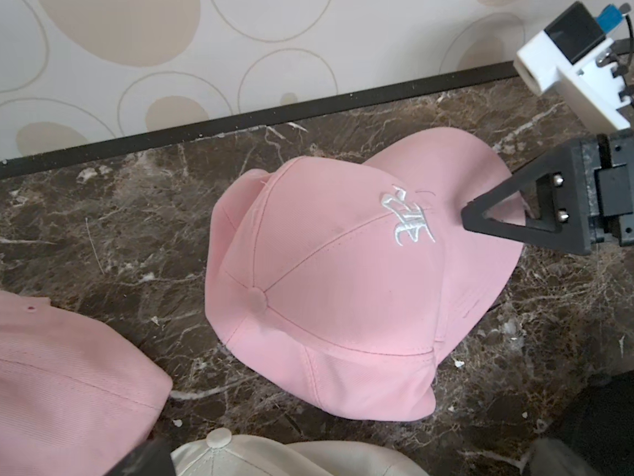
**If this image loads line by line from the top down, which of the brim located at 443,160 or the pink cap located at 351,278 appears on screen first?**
the brim

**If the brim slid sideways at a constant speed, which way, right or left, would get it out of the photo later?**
left

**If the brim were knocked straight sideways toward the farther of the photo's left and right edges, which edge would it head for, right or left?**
left

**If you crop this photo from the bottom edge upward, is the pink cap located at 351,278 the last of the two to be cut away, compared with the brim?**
no

